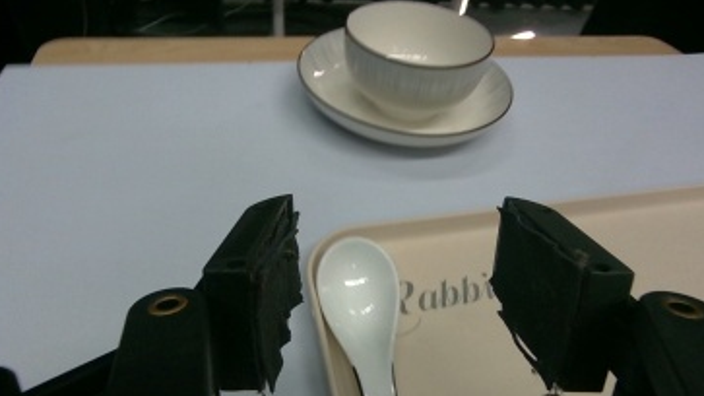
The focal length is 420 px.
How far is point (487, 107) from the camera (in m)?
0.350
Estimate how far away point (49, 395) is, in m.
0.061
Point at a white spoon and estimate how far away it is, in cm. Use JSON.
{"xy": [357, 278], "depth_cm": 22.9}
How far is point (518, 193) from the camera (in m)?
0.311
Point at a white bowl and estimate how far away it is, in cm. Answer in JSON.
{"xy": [417, 45], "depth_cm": 36.3}
